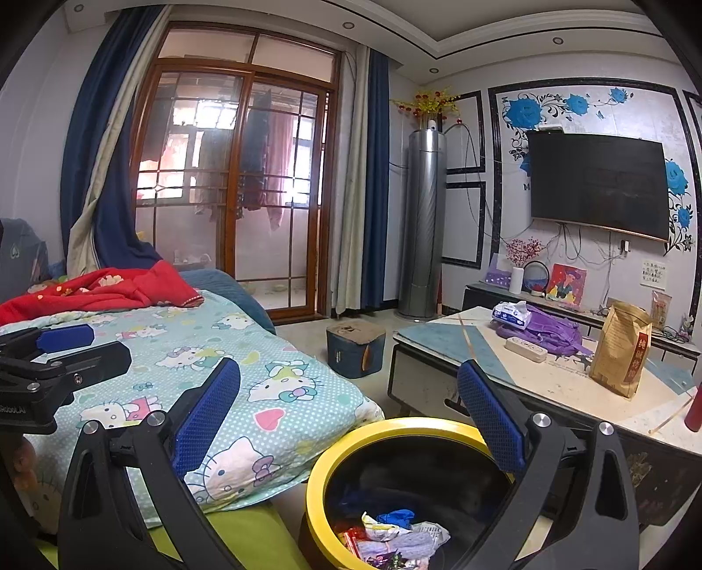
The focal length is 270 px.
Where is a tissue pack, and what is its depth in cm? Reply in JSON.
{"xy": [511, 314], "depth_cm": 91.9}
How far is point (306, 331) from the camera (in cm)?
207.4
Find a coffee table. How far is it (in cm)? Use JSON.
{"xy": [566, 386], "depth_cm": 53.0}
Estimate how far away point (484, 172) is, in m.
2.089
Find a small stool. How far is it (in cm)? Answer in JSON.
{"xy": [356, 349], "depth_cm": 137.1}
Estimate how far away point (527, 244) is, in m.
1.757
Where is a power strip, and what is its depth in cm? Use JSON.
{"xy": [527, 349], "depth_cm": 73.2}
